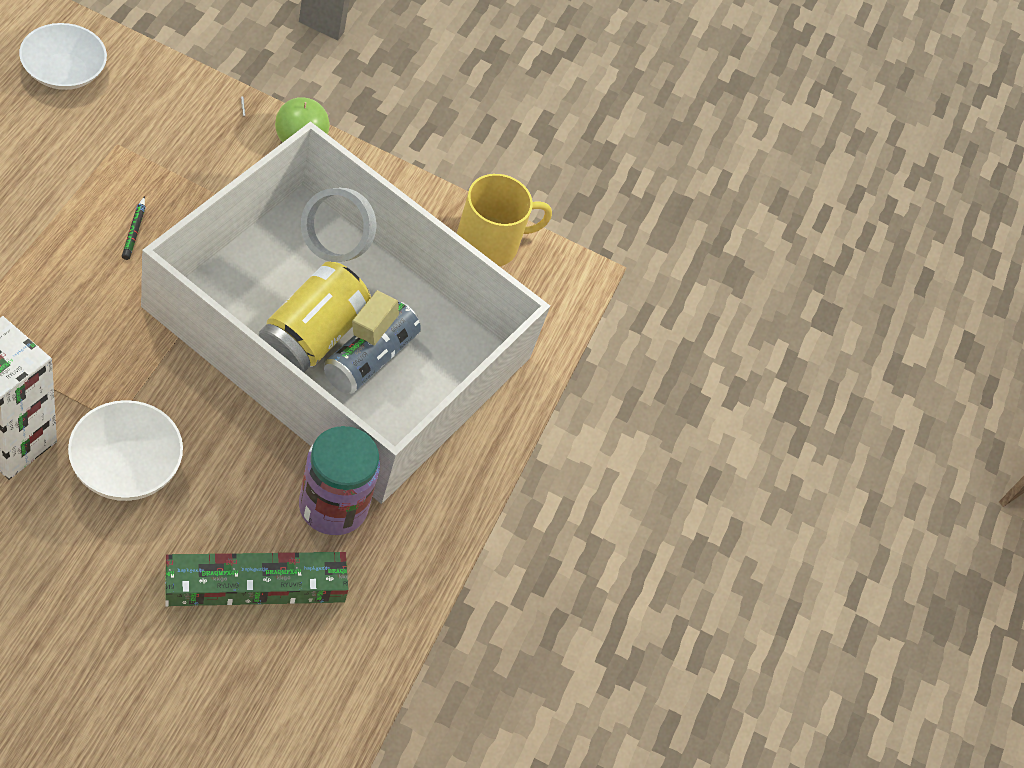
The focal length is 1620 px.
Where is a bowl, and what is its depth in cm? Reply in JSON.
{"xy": [63, 55], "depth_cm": 221.9}
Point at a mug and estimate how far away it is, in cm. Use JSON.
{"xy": [500, 208], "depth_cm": 220.2}
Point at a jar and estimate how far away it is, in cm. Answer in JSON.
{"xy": [339, 480], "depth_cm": 181.8}
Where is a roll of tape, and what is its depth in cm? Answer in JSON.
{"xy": [311, 233], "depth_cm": 204.0}
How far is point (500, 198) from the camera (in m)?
2.186
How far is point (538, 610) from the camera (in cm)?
290.7
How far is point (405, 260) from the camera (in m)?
2.139
